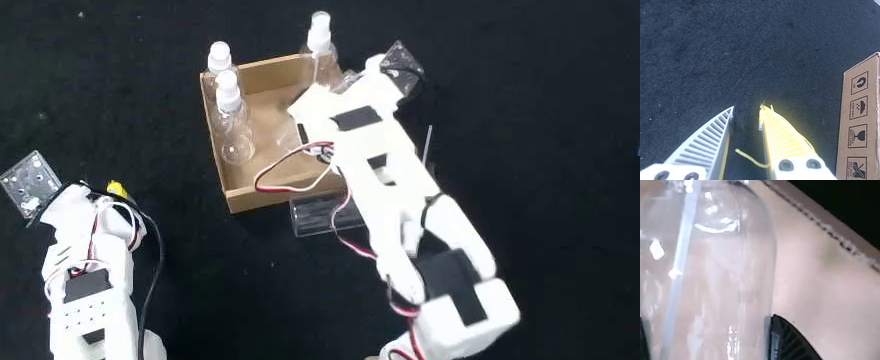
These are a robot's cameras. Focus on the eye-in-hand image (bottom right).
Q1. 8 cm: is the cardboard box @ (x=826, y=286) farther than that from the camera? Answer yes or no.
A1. Yes.

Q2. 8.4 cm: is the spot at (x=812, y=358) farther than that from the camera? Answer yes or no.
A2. Yes.

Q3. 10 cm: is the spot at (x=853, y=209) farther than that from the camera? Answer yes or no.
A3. Yes.

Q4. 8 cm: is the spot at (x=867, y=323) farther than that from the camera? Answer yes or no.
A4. Yes.

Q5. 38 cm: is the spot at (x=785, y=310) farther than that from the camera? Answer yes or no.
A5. No.

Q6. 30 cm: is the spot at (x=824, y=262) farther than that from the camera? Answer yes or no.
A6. No.

